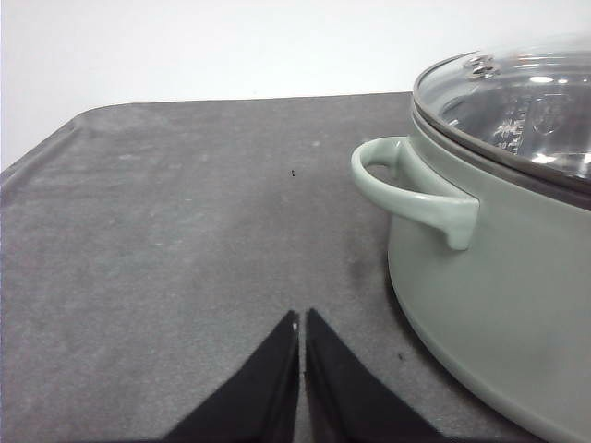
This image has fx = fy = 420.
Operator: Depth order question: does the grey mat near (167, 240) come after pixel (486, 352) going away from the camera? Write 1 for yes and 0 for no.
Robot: 1
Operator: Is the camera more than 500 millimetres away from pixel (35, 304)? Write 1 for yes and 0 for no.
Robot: 0
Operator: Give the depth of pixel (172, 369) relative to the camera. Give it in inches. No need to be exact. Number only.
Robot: 10
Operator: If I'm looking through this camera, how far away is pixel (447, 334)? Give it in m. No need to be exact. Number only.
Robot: 0.22
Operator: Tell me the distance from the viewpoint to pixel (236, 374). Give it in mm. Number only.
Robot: 89
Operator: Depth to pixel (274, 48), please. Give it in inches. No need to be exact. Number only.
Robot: 27
